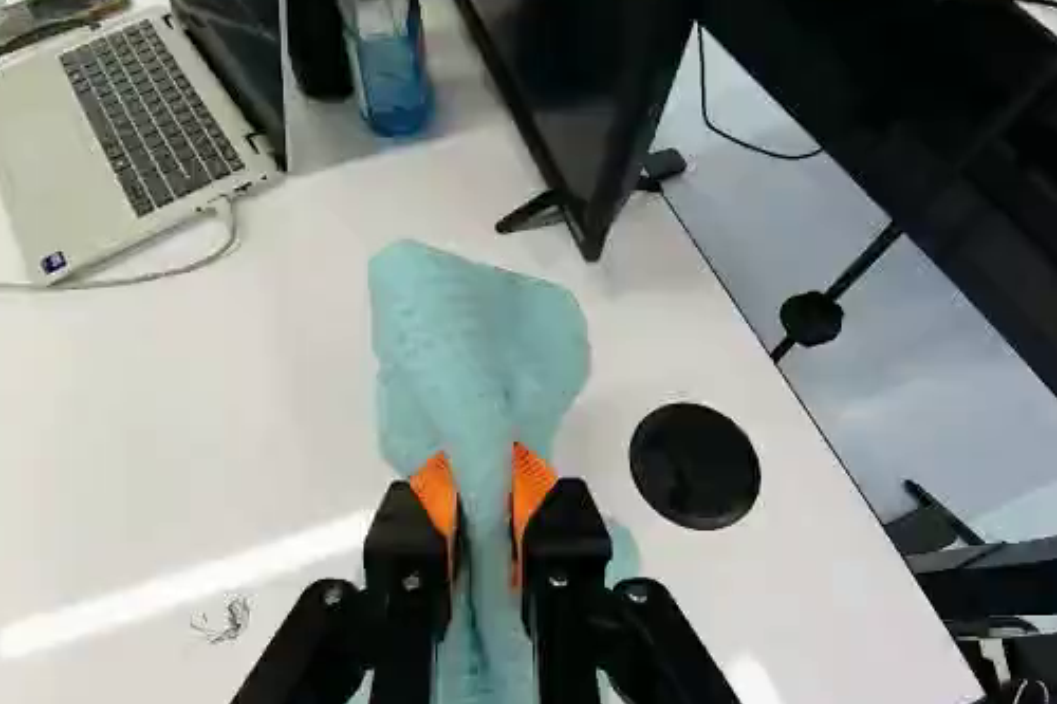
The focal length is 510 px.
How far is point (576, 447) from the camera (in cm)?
35.9
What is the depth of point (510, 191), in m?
0.462
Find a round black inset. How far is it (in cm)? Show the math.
Position in the image: (694, 461)
Opposite edges: (631, 467), (757, 467)
Apparent span = 757 - 631 = 126 px
Real span ≈ 8.8 cm
Depth = focal length * real span / apparent span = 510 * 8.8 / 126 = 35.6 cm
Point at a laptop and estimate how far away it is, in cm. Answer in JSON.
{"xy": [119, 130], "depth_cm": 48.3}
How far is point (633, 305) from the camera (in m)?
0.409
